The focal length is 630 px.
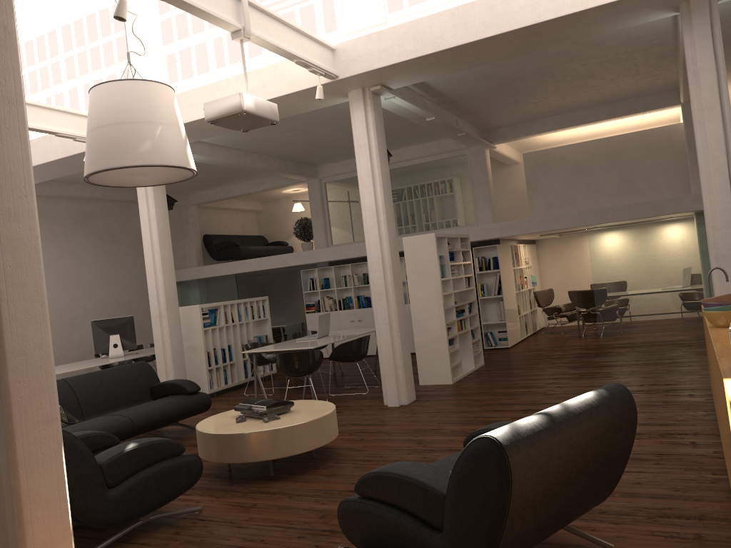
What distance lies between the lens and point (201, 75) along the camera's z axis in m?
11.9

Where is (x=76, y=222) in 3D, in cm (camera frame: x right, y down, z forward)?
(-754, -133, 1648)

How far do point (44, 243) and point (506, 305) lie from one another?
37.4 ft

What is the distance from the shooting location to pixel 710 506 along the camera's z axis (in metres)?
4.79

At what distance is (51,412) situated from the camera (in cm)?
445

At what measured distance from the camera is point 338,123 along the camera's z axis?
13.2 meters

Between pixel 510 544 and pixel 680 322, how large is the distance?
38.0ft

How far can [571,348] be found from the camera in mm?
13902

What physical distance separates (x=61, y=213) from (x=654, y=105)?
1441cm

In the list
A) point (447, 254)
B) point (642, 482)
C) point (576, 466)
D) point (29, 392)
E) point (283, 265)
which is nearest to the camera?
point (576, 466)

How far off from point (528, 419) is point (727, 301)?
3.46 meters

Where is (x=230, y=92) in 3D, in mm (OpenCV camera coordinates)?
(-2175, -2921, 10180)

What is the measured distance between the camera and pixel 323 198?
58.4 ft

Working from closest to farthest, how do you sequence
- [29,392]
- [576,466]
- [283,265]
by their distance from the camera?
[576,466] → [29,392] → [283,265]

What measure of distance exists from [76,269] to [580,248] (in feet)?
45.5

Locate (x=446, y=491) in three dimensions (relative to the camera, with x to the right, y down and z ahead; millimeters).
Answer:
(449, 1208, 3507)

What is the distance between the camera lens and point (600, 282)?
552 inches

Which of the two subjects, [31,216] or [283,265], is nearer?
[31,216]

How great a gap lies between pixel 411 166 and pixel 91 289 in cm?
902

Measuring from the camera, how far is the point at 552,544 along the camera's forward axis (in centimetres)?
445

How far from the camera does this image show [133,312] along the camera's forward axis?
17852 mm

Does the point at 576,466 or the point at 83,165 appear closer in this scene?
the point at 576,466
